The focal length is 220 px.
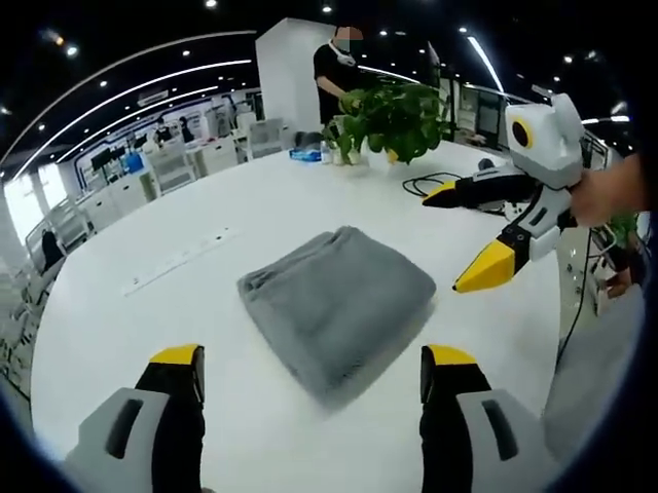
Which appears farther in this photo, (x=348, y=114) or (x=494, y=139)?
(x=494, y=139)

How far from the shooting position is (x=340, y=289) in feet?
0.772

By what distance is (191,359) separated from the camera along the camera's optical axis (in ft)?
0.258

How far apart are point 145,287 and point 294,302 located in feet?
1.007

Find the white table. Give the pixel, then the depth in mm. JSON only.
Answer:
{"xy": [236, 195], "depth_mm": 584}

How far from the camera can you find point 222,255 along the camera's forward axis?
1.181 ft

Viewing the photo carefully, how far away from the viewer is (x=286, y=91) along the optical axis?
8.442 ft

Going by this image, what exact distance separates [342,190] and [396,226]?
0.205m

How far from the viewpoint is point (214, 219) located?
47.7cm

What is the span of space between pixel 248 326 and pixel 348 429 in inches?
6.44

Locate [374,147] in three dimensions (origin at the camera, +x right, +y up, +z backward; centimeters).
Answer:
(14.3, 28.0, -53.4)

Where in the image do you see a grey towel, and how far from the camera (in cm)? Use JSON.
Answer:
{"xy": [337, 305], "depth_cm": 21.8}

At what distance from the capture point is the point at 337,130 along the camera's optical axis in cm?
62.6

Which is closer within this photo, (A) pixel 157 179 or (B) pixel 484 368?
(B) pixel 484 368

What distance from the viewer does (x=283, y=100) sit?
2705 millimetres

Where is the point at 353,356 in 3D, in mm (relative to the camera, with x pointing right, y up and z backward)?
(27, -93, -173)

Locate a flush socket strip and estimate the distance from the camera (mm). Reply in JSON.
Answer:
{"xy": [177, 262], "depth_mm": 352}

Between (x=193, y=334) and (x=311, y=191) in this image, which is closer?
(x=193, y=334)

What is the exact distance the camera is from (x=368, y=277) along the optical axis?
0.242m

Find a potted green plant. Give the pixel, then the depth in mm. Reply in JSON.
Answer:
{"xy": [390, 118], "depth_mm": 490}

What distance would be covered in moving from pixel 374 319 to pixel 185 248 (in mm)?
393
